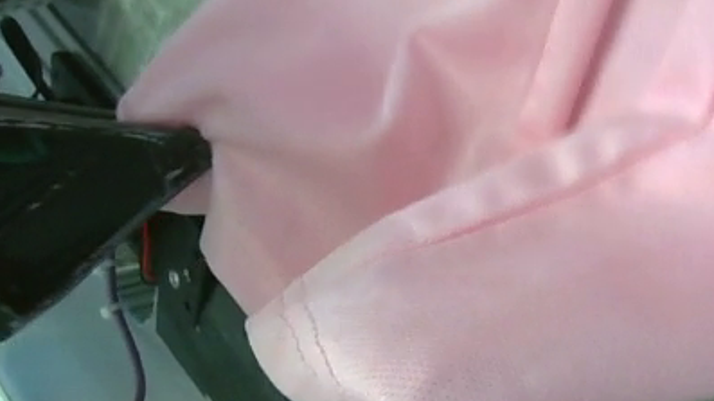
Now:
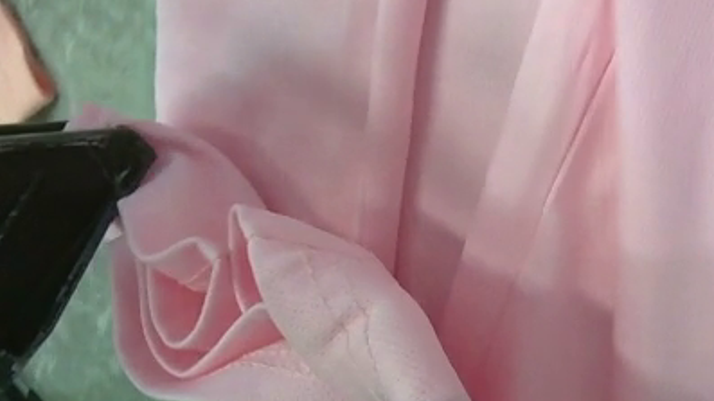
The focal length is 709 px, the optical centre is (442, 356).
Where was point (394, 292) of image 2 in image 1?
moved
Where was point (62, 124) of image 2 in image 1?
moved
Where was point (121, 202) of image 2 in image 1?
moved
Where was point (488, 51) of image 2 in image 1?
out of view
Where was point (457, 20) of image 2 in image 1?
out of view
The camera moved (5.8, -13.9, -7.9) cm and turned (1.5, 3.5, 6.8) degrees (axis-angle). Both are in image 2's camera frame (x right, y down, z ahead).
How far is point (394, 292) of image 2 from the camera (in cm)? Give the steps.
Same point in image 1: it moved, so can't triangulate
Estimated depth ~ 15.7 cm
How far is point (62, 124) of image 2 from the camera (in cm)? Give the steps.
Same point in image 1: it moved, so can't triangulate
Estimated depth ~ 20.7 cm
